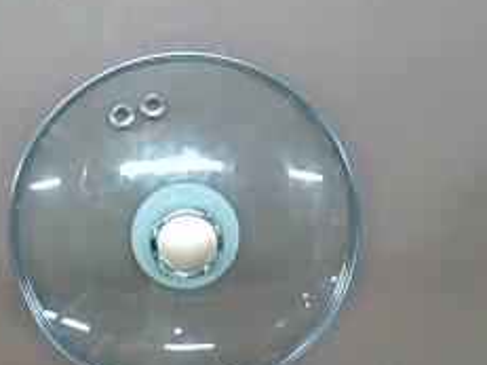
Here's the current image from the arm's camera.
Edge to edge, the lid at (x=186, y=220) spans 9.3 inches.
